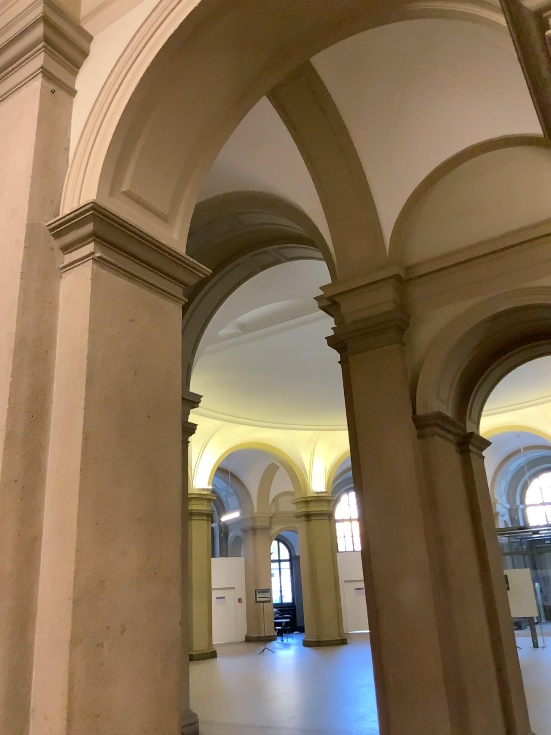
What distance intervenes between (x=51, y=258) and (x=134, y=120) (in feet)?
2.40

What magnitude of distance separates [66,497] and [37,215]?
46.1 inches

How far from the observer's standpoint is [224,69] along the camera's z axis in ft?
9.14

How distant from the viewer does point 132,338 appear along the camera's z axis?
8.36ft

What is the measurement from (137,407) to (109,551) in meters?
0.58

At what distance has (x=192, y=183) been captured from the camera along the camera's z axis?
9.75ft

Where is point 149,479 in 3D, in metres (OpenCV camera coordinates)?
(-0.50, 0.48, 2.44)

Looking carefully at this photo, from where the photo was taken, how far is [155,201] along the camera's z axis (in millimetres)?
2834

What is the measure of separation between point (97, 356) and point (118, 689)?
1.18 meters

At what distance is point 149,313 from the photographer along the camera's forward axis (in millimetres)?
2676

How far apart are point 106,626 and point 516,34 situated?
2.26m

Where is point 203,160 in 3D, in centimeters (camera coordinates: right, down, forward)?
(-35, -98, 302)

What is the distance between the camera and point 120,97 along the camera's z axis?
8.50ft

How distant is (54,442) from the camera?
223cm

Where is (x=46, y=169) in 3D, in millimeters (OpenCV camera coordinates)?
(-991, -826, 2650)

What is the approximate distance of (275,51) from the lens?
280 cm

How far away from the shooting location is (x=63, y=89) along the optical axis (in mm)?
2760
